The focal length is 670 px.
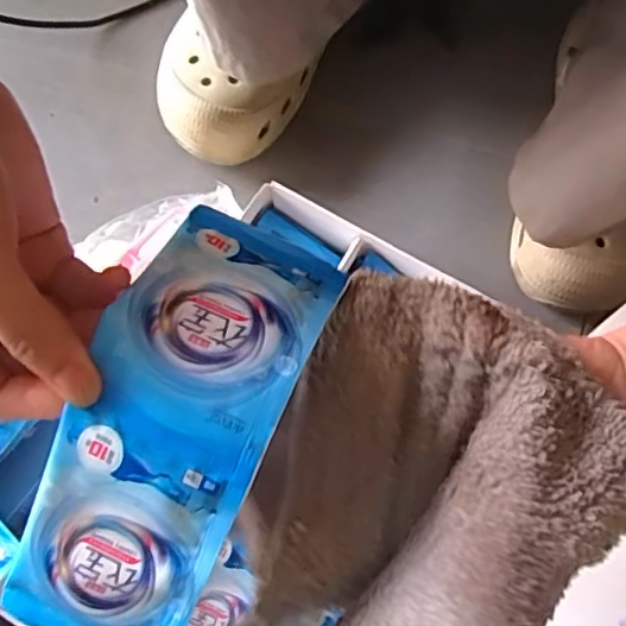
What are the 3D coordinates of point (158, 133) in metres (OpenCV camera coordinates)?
(-0.113, -0.131, 0.497)

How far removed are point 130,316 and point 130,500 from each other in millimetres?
60

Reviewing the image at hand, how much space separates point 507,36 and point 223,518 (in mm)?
435

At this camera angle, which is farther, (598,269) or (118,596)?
(598,269)

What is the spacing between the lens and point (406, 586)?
22.4cm

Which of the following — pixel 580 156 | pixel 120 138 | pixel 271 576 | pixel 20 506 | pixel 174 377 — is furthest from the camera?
pixel 120 138

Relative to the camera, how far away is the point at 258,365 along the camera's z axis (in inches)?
8.45

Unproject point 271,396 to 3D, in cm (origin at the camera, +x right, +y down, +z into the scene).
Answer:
(-1.3, 2.6, 20.9)

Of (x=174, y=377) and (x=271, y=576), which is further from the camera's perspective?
(x=271, y=576)

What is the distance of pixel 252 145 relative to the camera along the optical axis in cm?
47.2

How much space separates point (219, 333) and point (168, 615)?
0.096 meters

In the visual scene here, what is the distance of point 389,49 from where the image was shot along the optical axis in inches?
20.39

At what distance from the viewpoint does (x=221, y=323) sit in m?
0.220

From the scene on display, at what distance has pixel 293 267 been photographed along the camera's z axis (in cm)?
25.0

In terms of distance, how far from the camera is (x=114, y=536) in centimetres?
22.0

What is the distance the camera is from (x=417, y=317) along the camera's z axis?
252 millimetres

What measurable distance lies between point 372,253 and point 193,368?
0.742 ft

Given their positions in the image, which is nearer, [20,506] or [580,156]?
[580,156]

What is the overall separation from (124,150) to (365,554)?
35.8cm

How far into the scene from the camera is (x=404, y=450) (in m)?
0.248

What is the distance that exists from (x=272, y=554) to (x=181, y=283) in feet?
0.324

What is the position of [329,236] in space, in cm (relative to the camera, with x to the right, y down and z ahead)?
(1.1, -4.9, 43.7)

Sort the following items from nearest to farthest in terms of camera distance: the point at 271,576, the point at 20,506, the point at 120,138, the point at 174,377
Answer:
1. the point at 174,377
2. the point at 271,576
3. the point at 20,506
4. the point at 120,138
